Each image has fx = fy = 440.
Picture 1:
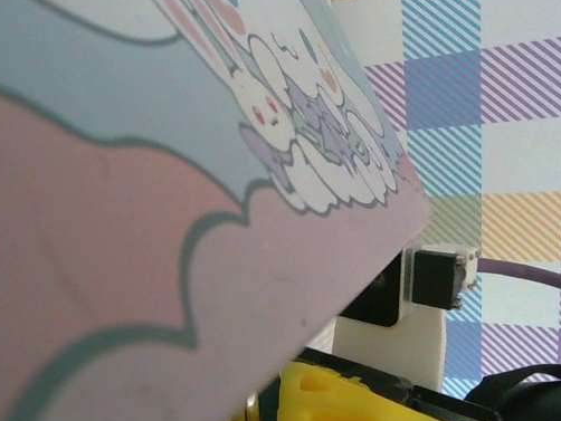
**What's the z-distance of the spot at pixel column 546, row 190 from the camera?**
about 21.6 in

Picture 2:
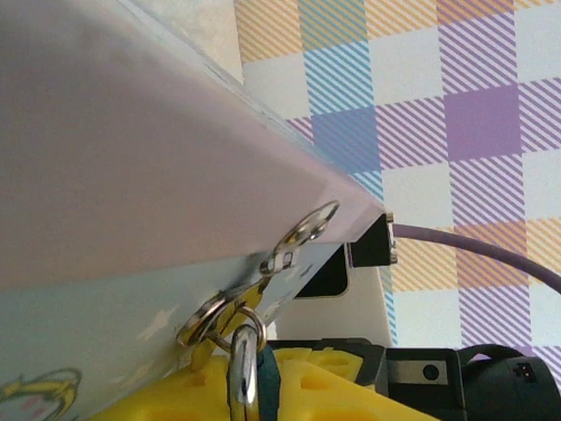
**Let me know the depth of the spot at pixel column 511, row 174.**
about 23.3 in

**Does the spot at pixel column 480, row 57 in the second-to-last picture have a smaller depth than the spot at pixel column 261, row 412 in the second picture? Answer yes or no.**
no

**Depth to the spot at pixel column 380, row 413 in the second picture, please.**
about 2.8 in

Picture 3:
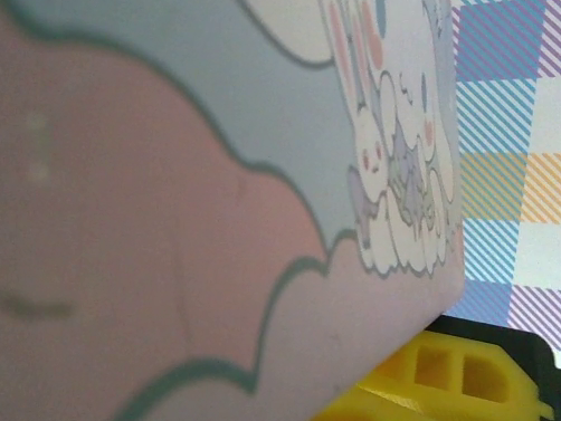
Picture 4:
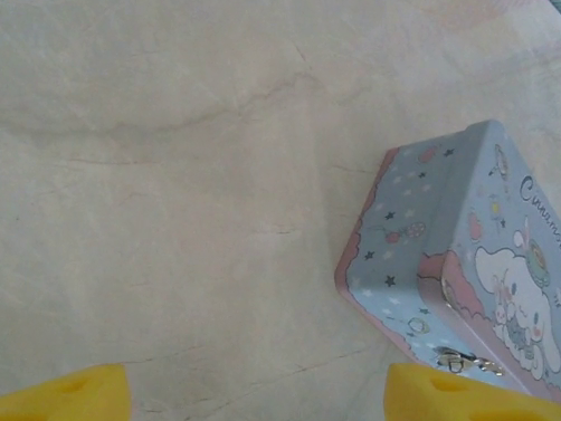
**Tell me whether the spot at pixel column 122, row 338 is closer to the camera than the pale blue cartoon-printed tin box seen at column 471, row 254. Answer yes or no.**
yes

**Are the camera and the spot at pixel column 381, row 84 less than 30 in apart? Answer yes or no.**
yes

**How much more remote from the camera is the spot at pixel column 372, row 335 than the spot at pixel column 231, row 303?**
about 2.8 in

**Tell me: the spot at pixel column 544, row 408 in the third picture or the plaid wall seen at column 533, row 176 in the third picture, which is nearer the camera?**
the spot at pixel column 544, row 408 in the third picture

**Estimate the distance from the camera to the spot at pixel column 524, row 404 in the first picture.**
about 8.7 in

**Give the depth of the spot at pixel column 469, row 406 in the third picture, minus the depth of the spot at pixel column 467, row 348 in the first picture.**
-20.3 in

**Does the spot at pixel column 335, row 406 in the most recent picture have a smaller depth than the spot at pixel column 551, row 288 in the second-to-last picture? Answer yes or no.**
yes

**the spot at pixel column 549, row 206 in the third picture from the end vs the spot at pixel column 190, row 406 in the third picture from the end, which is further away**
the spot at pixel column 549, row 206 in the third picture from the end

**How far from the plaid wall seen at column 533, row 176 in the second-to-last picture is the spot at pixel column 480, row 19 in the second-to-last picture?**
about 7.9 in

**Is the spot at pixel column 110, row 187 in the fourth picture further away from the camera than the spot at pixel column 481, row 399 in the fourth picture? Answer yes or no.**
yes

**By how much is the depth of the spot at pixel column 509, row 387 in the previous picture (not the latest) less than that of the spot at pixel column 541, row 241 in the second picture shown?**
19.3 in

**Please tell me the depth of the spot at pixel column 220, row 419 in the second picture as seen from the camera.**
about 2.7 in

